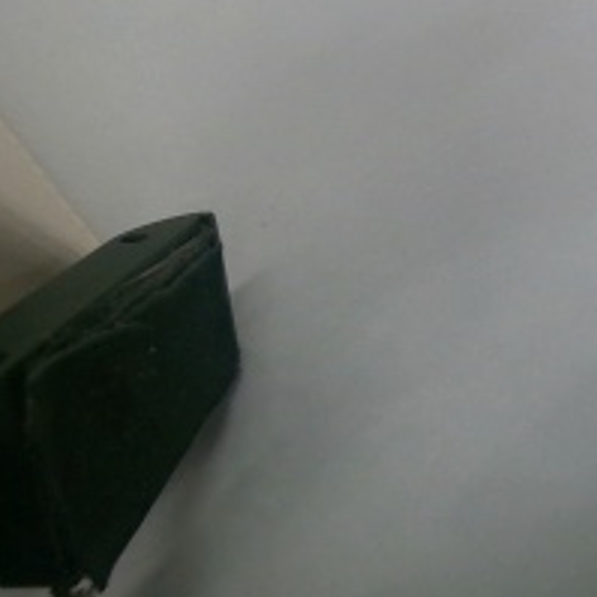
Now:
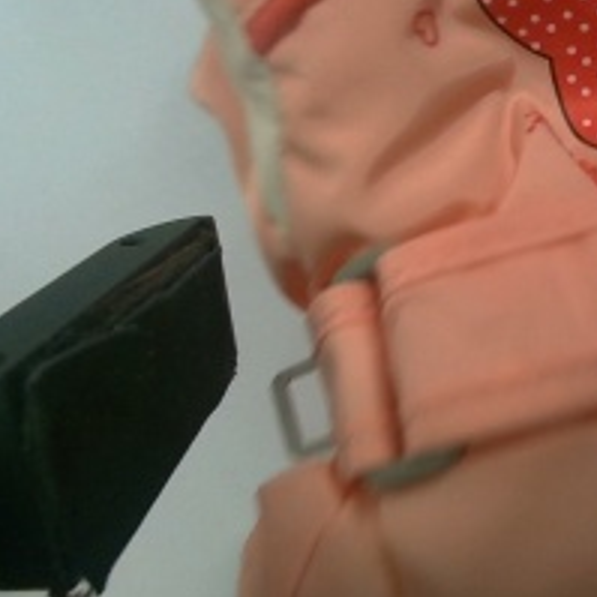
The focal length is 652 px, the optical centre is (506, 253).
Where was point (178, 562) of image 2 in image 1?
[278, 70]
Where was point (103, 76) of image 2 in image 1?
out of view
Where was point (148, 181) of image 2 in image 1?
out of view
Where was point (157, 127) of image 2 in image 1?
out of view
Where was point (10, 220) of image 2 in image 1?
out of view
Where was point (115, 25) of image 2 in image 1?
out of view
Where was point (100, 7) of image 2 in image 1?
out of view
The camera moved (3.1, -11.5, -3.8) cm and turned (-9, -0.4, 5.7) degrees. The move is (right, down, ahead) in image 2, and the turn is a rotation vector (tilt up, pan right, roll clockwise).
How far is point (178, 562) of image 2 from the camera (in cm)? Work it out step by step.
In image 1: (278, 70)
Lens distortion: small
With the camera's turn undone = (278, 70) rotated by (9, 0.4, -5.7) degrees = (247, -20)
Shift in y = -20 − 562 = -582 px
Pixels from centre = -20 − 253 = -273 px
Depth = (focal length × move down − pixels from centre × move ahead) ÷ shift = (652 × (-11.5) − (-273) × (-3.8)) ÷ (-582) = (-7498 − 1037.4) ÷ (-582) = -8535.4 ÷ (-582) = 14.7 cm
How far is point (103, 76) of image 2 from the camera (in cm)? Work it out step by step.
In image 1: out of view, so can't triangulate
Depth by eye ≈ 17.4 cm
